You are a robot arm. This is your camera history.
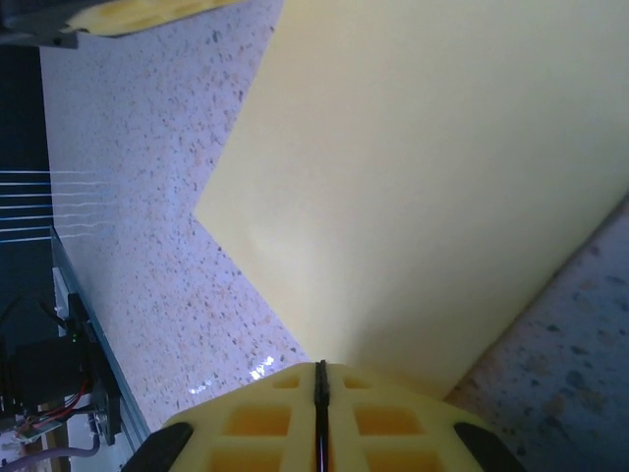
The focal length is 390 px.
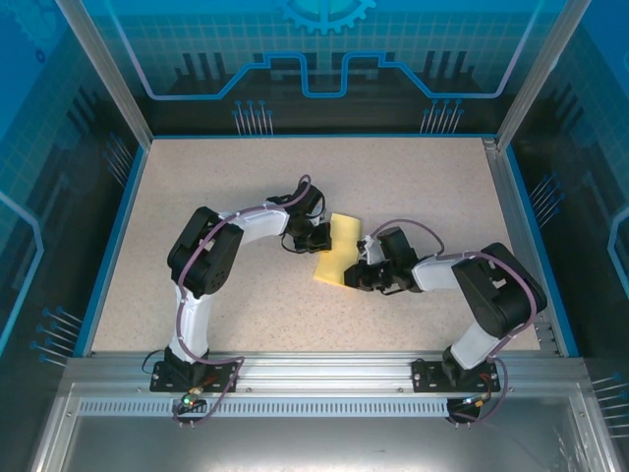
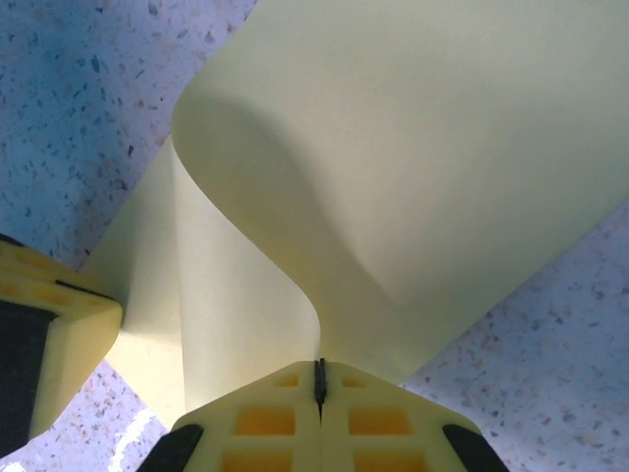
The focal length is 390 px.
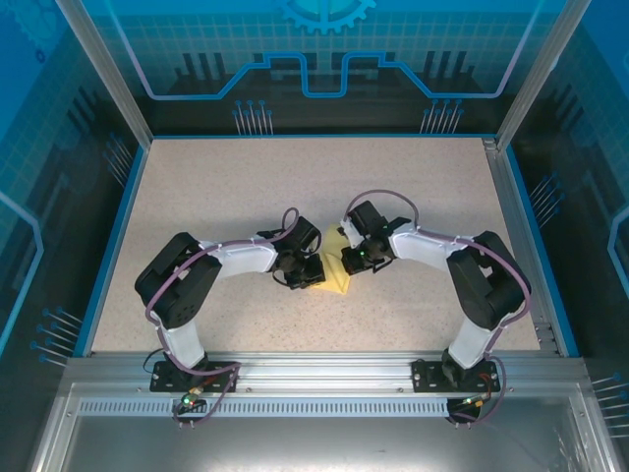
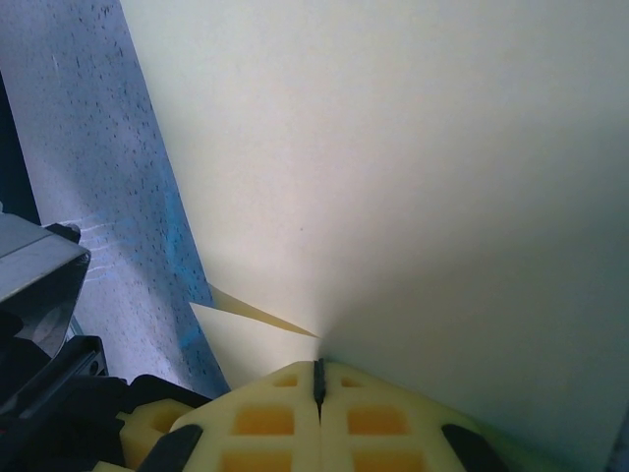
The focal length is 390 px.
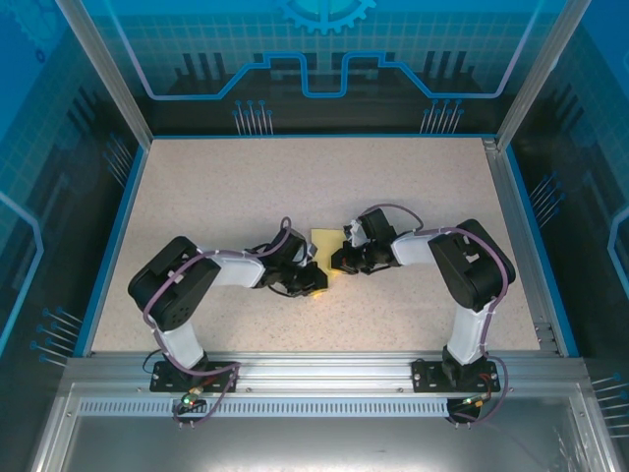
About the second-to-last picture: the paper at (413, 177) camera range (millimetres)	61
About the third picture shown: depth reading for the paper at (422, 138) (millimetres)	96
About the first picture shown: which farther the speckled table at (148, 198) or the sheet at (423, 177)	speckled table
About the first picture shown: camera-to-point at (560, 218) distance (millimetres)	62
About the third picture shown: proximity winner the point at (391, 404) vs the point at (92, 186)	point at (391, 404)
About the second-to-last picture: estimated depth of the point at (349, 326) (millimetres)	82
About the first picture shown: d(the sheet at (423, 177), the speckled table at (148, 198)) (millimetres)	187
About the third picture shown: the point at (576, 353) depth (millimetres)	92
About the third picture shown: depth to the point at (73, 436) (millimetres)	150
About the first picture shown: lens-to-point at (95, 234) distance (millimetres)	355
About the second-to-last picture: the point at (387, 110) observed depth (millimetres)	61
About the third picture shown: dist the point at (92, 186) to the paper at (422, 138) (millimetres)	108
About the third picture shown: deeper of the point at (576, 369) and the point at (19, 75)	point at (19, 75)
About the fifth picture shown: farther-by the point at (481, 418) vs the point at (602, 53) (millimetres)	23
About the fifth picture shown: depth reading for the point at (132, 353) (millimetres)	275
